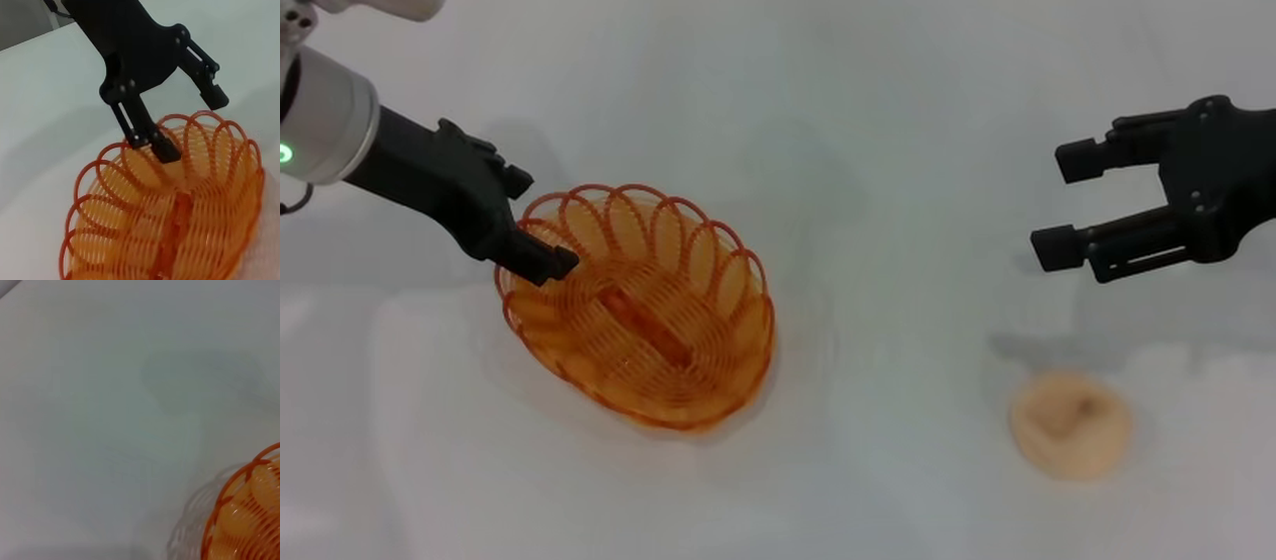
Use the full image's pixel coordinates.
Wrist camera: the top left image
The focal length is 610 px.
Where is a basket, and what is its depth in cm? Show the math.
Pixel: (165, 219)
Opposite edges: (74, 200), (262, 200)
Apparent span = 262 − 74 = 188 px
Actual span ≈ 13.7 cm
Distance = focal length × actual span / apparent span = 610 × 13.7 / 188 = 44.5 cm
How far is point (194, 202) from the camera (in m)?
0.47
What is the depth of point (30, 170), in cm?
57.5
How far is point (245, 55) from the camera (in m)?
0.67
